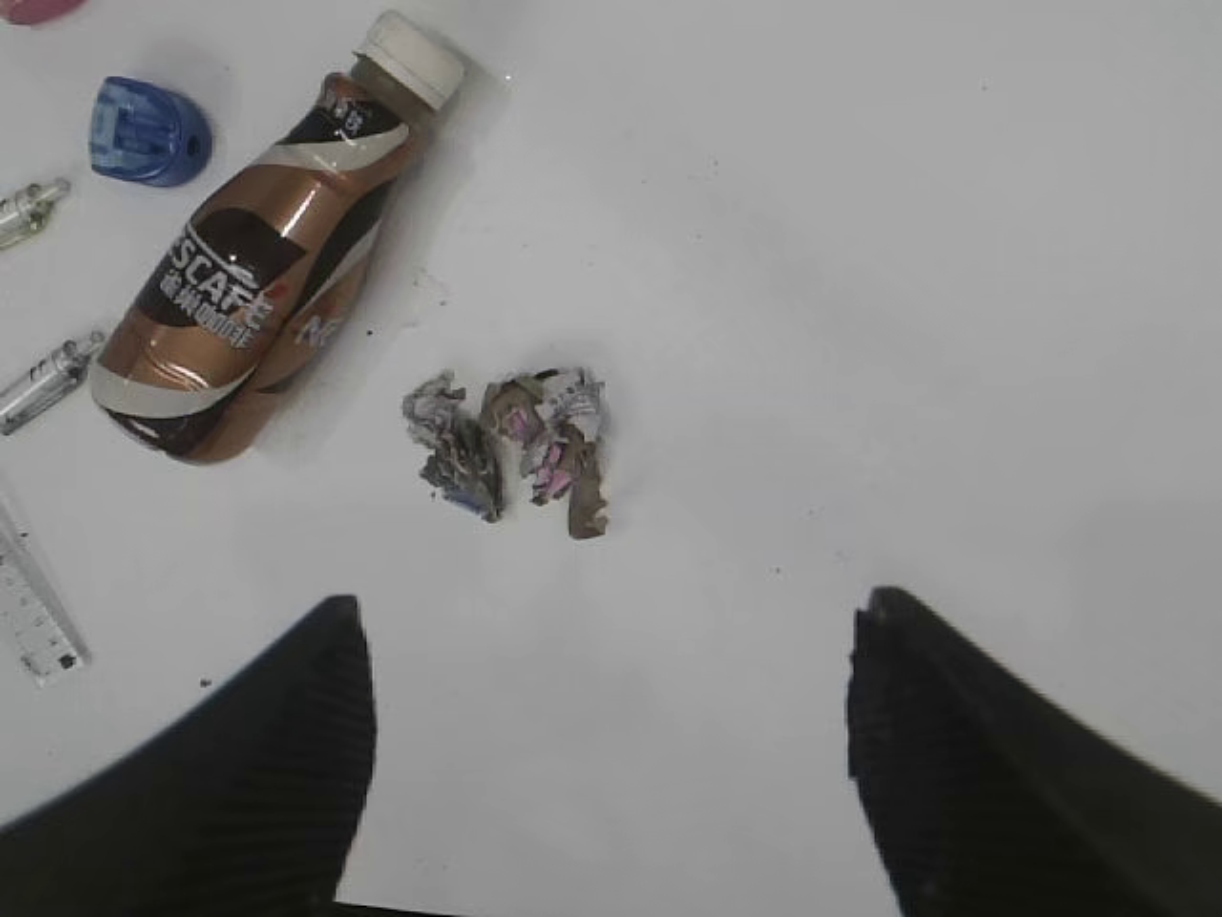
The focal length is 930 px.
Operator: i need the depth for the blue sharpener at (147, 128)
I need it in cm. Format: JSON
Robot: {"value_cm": 34}
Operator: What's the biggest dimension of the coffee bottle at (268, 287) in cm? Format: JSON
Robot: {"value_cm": 17}
